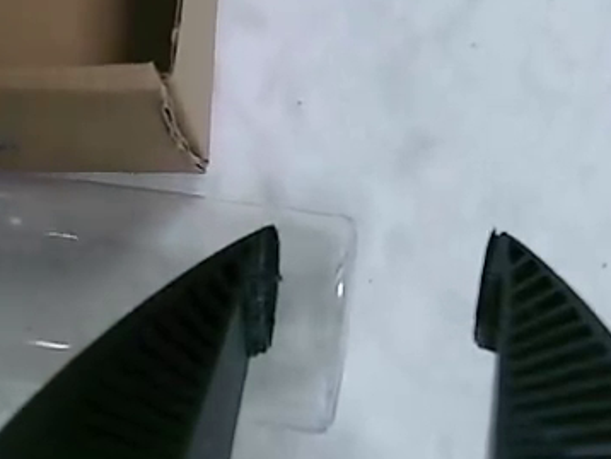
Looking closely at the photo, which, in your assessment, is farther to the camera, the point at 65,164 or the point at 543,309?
the point at 65,164

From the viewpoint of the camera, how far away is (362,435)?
165 millimetres

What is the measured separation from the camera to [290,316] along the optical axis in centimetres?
17.1

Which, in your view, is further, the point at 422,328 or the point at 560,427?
the point at 422,328

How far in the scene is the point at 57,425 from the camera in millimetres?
92

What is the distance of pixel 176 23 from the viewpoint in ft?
0.431

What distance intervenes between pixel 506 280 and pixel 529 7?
95mm

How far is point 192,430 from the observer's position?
0.093 meters

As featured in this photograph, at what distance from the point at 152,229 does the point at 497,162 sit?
81mm

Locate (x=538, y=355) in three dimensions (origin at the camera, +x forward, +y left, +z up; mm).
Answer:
(105, -32, -17)

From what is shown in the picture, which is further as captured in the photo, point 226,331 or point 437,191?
point 437,191

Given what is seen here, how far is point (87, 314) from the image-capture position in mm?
174

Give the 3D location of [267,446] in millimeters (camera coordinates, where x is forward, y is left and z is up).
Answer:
(165, 8, -45)

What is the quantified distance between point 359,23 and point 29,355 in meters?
0.109

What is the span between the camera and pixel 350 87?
185 mm

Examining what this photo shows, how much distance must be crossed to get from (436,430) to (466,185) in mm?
55

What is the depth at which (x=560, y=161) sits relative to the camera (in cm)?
17.9

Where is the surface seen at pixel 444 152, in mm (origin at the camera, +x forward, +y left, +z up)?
(180, -33, 18)

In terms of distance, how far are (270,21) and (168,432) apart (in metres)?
0.123

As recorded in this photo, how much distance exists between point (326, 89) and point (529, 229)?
5.8cm

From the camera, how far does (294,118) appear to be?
0.600ft
